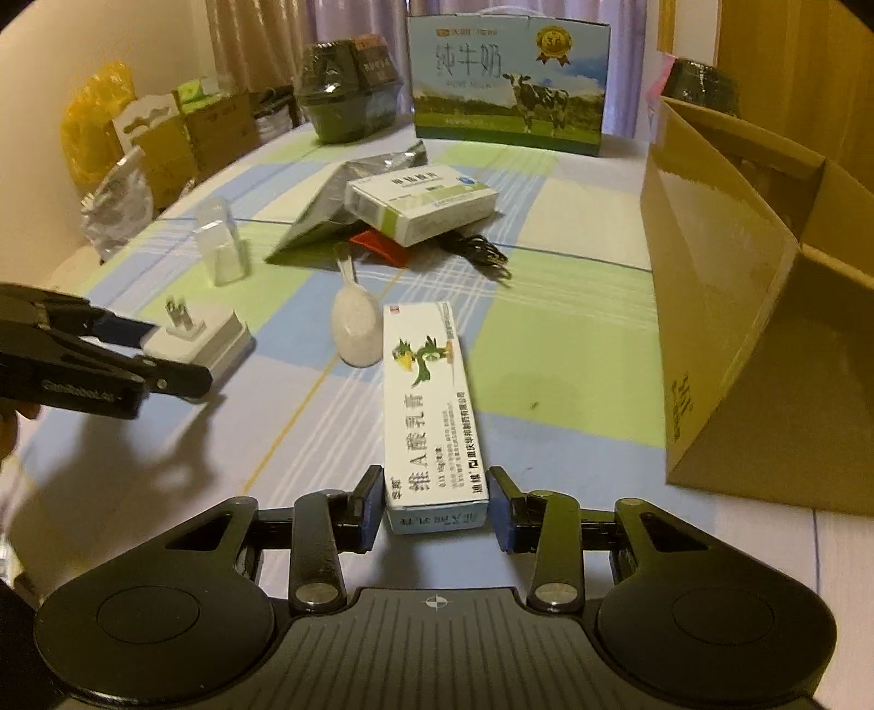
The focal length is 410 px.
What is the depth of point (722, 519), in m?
0.157
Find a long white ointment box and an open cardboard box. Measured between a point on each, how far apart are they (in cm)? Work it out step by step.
Long white ointment box: at (429, 404), depth ~ 15.9 cm
Open cardboard box: at (726, 306), depth ~ 13.1 cm
Difference in the image plane ~ 12.5 cm
Depth difference = 15.9 - 13.1 = 2.8 cm
Distance = sqrt(difference in the image plane**2 + depth difference**2) = sqrt(12.5**2 + 2.8**2) = 12.8 cm
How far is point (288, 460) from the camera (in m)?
0.197
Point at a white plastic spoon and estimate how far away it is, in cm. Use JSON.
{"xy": [358, 328], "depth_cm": 24.1}
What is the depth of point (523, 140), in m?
0.503
